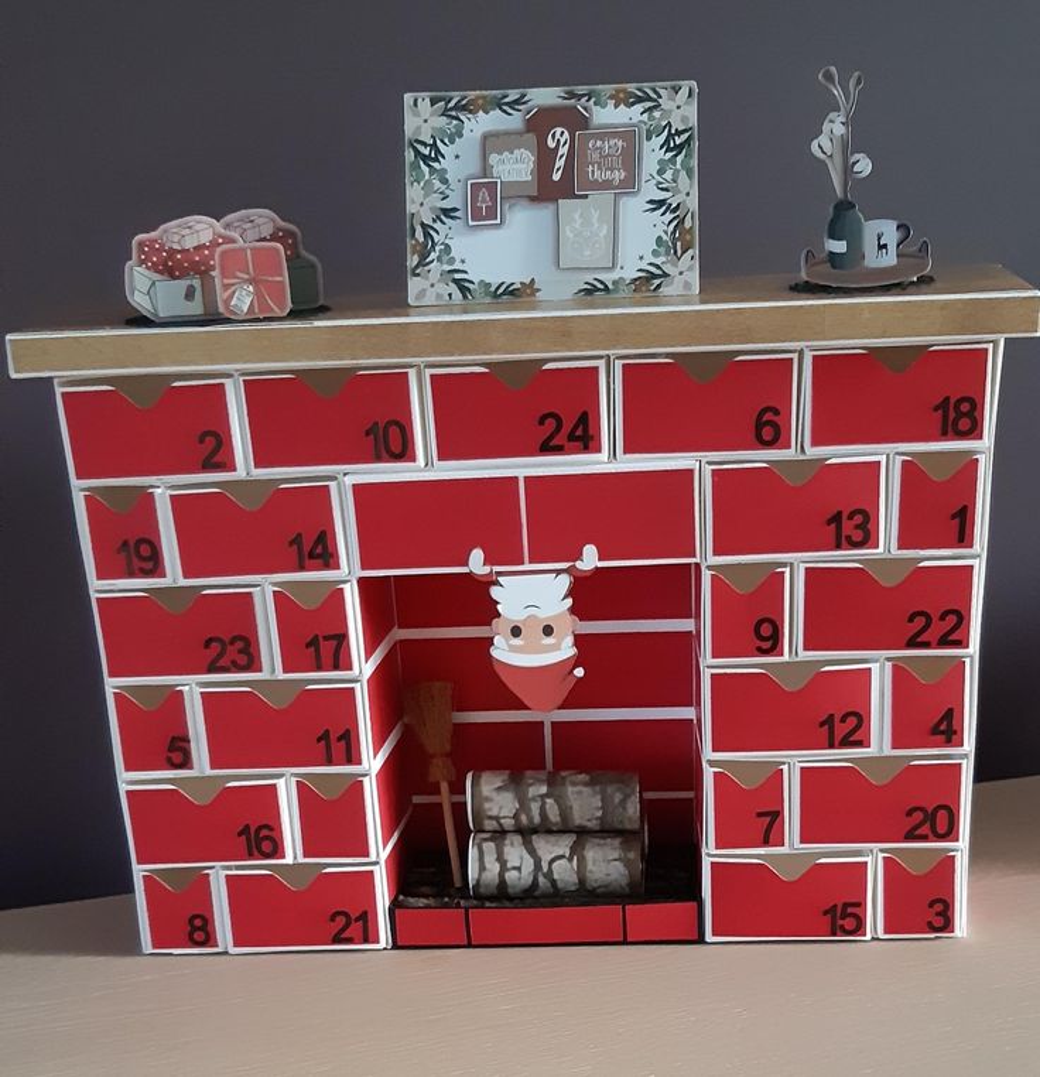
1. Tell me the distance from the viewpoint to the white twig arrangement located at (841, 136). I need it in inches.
It's 34.5 inches away.
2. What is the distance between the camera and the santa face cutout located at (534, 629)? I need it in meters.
Depth: 0.908 meters.
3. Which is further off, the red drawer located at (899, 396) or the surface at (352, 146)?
The surface at (352, 146) is more distant.
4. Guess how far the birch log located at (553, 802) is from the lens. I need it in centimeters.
I'd estimate 95.4 centimeters.
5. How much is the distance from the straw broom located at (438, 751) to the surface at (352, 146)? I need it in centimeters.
29.9 centimeters
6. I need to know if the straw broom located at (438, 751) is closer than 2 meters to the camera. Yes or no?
yes
